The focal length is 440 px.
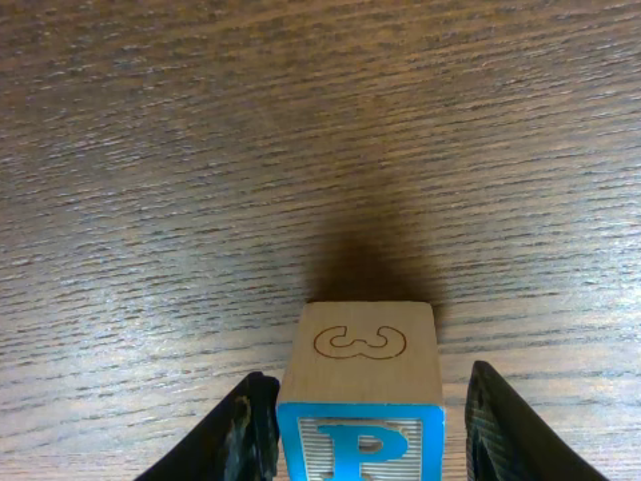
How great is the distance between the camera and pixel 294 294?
0.104m

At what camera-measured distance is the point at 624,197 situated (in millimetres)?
82

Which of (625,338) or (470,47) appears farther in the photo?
(625,338)

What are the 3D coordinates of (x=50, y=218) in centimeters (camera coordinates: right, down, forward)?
(-6.2, -0.5, 10.4)

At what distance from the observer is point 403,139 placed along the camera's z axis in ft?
0.275

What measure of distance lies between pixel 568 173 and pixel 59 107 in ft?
0.336

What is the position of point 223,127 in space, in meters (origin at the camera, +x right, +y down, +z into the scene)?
(-0.019, -0.022, 0.088)

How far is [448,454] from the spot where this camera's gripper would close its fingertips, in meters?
0.049

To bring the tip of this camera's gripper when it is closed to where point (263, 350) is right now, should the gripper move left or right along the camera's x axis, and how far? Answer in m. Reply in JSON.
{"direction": "left", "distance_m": 0.022}

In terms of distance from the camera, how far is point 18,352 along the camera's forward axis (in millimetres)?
127

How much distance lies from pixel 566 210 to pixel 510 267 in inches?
0.66

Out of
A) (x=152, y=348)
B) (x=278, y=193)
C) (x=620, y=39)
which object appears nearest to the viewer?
(x=620, y=39)

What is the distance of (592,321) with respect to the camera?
0.096m

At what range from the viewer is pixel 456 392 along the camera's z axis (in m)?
0.079

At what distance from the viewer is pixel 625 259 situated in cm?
8.8

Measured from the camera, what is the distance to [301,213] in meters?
0.094

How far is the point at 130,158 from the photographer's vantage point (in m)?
0.094

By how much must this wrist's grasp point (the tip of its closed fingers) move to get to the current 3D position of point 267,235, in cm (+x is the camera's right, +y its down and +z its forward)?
(-1.9, -3.5, 0.3)

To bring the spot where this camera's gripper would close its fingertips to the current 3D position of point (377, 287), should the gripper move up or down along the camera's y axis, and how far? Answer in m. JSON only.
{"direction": "up", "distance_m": 0.023}

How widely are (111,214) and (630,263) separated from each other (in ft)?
0.378

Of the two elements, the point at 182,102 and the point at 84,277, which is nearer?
the point at 182,102

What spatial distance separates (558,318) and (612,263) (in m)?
0.017

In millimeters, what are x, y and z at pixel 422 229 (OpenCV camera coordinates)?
(22, -2, 92)

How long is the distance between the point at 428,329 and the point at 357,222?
0.088 feet

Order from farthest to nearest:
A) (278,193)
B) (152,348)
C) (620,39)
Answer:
(152,348) > (278,193) > (620,39)
